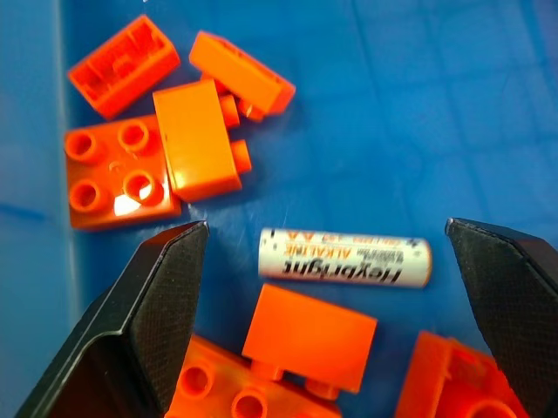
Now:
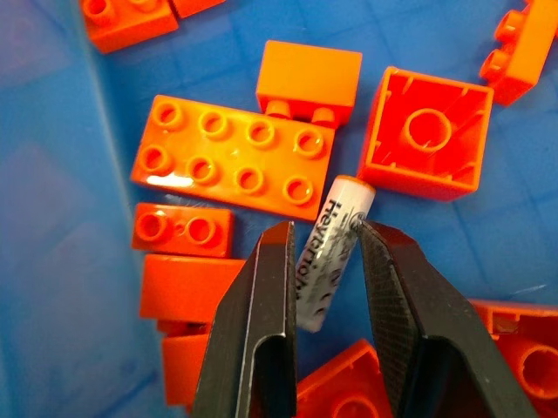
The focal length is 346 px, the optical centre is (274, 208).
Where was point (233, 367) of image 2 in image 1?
on the gripper
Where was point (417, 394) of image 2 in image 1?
on the gripper
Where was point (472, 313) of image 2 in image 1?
on the gripper
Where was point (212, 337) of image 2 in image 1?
on the gripper
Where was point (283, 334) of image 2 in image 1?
on the gripper
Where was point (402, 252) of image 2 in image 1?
on the gripper
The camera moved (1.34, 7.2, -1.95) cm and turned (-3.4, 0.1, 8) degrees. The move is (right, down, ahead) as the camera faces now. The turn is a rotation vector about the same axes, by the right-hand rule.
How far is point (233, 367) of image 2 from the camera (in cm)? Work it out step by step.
In image 1: it moves with the camera, so can't triangulate
Estimated depth ≈ 5.5 cm
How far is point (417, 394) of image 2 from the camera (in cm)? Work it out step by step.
In image 1: it moves with the camera, so can't triangulate
Estimated depth ≈ 6.4 cm
